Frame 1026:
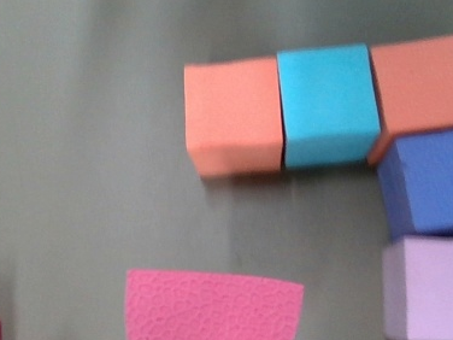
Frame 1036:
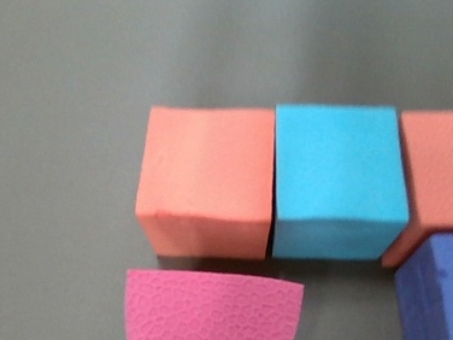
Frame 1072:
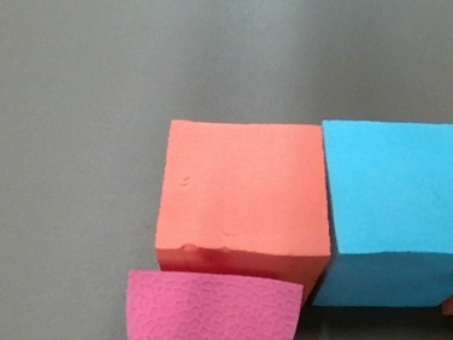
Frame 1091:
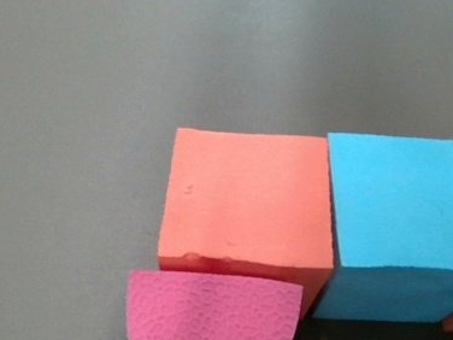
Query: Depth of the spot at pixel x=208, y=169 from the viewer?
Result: 7.1 in
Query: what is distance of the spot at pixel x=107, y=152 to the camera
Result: 10.3 in
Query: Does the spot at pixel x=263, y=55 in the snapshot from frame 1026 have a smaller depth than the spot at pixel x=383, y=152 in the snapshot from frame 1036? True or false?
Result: false
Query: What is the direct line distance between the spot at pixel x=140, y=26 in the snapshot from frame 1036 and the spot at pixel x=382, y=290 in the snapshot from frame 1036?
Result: 9.5 in
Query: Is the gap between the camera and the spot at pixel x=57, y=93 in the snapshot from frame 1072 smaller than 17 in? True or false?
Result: true
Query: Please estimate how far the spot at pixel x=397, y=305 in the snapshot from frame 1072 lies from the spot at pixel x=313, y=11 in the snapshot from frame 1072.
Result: 8.2 in
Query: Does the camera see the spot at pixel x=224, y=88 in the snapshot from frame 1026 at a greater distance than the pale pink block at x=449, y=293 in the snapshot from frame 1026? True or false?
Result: true
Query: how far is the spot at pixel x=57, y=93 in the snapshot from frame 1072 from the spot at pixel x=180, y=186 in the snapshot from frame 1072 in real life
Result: 5.7 in
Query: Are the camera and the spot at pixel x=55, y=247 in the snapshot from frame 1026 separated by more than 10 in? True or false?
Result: true
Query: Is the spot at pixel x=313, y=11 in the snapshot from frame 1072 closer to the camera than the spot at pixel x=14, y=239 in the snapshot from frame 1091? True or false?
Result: false
